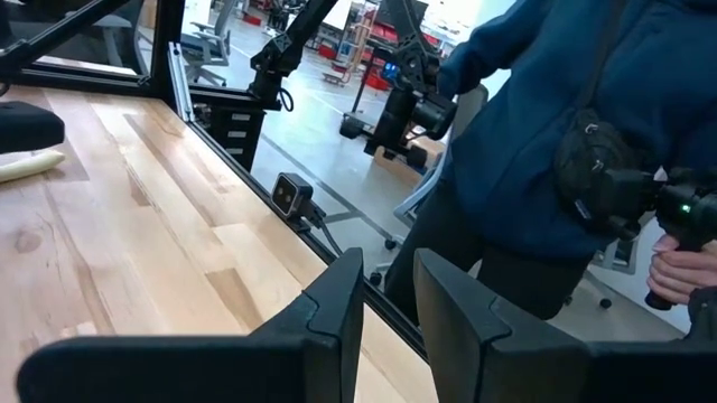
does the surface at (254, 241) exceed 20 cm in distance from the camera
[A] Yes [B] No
[A] Yes
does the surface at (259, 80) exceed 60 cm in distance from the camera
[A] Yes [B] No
[A] Yes
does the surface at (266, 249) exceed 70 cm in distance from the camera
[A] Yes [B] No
[B] No
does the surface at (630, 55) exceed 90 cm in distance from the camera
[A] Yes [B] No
[B] No
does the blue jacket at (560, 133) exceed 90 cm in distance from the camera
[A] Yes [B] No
[B] No
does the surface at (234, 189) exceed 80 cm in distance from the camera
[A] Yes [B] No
[B] No
